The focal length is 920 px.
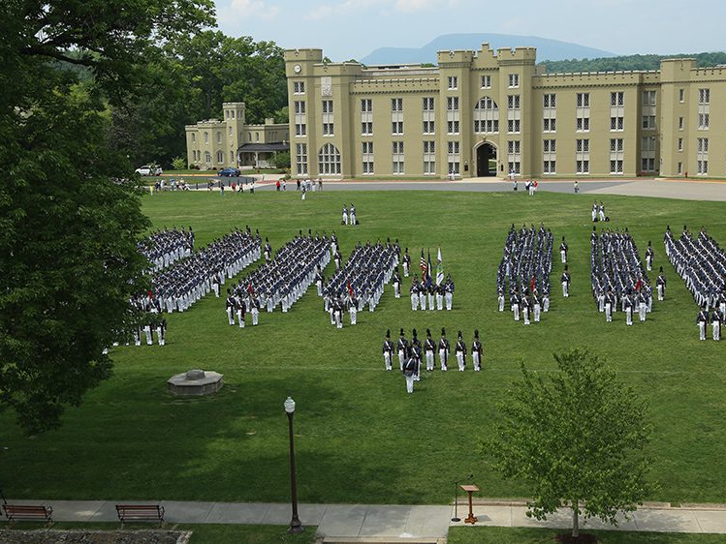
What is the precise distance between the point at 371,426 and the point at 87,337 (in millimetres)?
6721

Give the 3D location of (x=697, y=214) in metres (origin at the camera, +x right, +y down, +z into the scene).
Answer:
(19.20, -3.31, 52.16)

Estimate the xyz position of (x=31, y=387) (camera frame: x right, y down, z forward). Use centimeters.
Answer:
(-611, 214, 1701)

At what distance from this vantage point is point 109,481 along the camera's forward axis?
18.6m

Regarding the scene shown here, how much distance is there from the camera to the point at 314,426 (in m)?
21.1

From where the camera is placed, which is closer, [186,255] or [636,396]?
[636,396]

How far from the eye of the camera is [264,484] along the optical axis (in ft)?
59.3

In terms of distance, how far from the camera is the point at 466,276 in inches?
1547

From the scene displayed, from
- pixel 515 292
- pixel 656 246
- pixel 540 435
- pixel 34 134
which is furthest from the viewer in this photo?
pixel 656 246

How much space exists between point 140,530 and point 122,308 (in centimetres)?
452

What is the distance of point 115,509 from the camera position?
1693 cm

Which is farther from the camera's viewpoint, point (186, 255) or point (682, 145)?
point (682, 145)

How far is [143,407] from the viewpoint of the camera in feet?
76.3

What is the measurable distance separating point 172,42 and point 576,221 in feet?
114

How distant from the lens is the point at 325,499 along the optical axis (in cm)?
1729

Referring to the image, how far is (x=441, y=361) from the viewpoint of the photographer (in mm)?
25911

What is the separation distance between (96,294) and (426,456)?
738 cm

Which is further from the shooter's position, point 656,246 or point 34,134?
point 656,246

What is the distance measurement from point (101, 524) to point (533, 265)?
78.8 ft

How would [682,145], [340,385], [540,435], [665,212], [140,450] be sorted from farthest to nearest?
[682,145] → [665,212] → [340,385] → [140,450] → [540,435]

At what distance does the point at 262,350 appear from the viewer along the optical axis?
28.4 metres

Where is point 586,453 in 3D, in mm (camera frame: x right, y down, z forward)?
(3514, 2852, 14294)

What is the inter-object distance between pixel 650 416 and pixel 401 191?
166 feet
